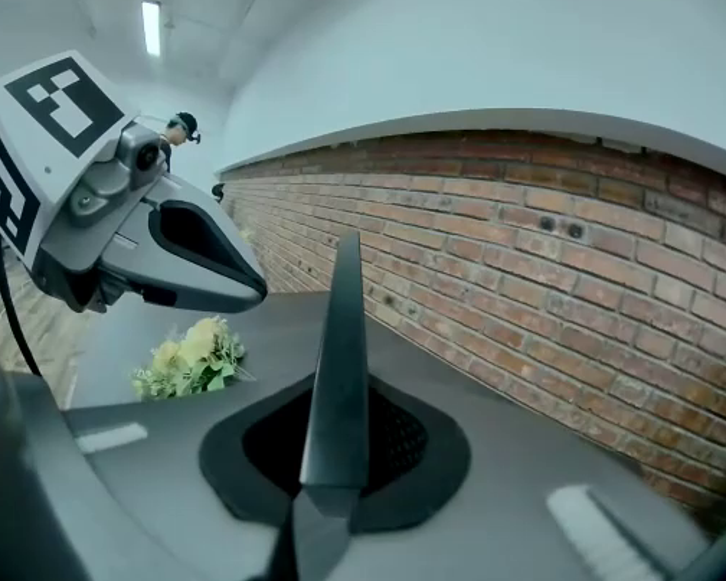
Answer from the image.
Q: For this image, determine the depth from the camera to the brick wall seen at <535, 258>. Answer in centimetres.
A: approximately 46.4cm
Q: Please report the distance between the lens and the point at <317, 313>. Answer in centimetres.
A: approximately 72.3cm
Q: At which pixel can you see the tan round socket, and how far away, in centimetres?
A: This image doesn't seem to have a tan round socket in it.
